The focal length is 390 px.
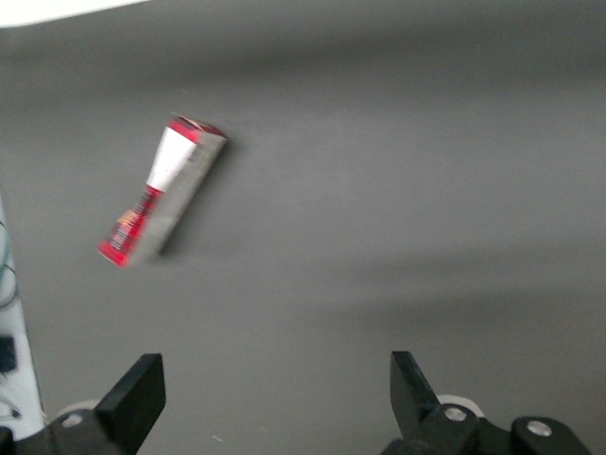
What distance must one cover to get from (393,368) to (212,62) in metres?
0.54

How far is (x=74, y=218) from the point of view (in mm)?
619

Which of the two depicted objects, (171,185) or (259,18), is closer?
(171,185)

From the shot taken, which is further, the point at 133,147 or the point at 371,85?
the point at 133,147

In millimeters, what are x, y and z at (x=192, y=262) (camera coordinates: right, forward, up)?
(-172, 601, -54)

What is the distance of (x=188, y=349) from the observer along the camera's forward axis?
617mm

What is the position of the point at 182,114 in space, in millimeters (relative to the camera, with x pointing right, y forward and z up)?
(-180, 578, 168)

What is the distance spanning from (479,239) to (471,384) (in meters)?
0.21

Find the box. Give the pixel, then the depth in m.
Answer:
(162, 192), 0.492 m

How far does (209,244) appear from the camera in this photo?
594mm

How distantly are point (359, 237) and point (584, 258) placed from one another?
304 millimetres

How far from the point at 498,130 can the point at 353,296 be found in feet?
1.00

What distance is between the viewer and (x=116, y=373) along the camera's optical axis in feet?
2.10

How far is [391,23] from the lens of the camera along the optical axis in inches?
20.74

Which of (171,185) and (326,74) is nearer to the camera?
(171,185)

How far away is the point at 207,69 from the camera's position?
56.6 centimetres

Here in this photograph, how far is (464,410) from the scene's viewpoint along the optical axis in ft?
0.34

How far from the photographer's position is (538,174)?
522mm
